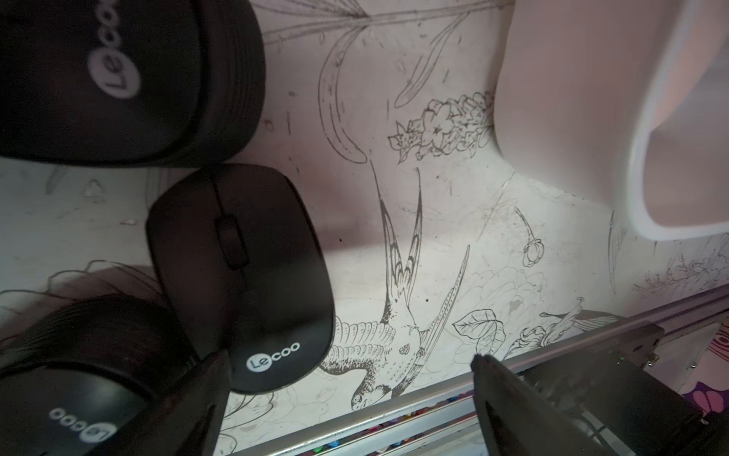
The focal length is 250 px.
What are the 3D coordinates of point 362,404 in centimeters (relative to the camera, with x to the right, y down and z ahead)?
(0.6, 11.8, 17.8)

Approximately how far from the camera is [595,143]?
0.265 ft

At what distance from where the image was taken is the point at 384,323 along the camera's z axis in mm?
158

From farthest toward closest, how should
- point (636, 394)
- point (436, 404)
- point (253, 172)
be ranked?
1. point (636, 394)
2. point (436, 404)
3. point (253, 172)

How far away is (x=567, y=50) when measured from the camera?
3.27 inches

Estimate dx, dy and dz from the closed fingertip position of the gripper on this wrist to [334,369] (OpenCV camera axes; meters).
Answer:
(-0.012, 0.033, 0.062)

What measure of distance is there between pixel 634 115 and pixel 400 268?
105 millimetres

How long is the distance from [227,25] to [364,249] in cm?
9.9

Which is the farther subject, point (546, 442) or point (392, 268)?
point (392, 268)

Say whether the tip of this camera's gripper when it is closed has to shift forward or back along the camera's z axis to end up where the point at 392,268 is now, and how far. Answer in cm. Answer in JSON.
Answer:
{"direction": "forward", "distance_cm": 4.9}

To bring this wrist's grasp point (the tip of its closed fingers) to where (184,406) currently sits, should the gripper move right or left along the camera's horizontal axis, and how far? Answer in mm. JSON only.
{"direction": "left", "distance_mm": 46}

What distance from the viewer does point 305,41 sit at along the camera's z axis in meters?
0.094

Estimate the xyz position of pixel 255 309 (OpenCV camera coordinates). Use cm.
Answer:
(-3.5, 2.9, 9.2)

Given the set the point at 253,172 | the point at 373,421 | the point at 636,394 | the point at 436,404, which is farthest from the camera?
the point at 636,394

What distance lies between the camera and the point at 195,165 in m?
0.086

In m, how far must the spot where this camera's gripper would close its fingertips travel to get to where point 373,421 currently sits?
0.124

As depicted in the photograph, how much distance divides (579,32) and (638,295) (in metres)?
0.314

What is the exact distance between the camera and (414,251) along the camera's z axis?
146 millimetres

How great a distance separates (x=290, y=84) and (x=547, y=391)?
33.1cm

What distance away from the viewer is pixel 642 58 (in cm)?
6.6

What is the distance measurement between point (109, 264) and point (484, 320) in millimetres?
219

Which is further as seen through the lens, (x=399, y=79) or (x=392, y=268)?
(x=392, y=268)

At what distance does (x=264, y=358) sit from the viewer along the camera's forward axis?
0.098 metres

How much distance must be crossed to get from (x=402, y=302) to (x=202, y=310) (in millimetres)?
108

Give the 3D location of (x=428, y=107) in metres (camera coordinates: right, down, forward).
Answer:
(0.035, -0.050, 0.119)

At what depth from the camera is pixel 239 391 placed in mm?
102

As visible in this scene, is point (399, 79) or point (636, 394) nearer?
point (399, 79)
